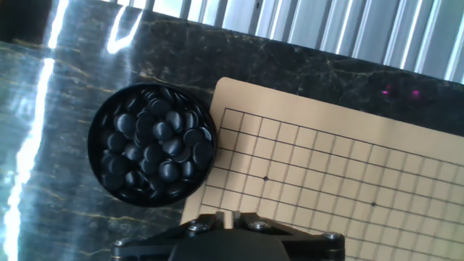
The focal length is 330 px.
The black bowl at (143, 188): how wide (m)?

0.129 meters

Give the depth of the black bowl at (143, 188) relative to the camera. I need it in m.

0.346 meters

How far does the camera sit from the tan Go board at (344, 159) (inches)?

15.5 inches

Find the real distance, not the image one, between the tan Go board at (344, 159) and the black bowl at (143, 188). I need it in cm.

23.4 centimeters

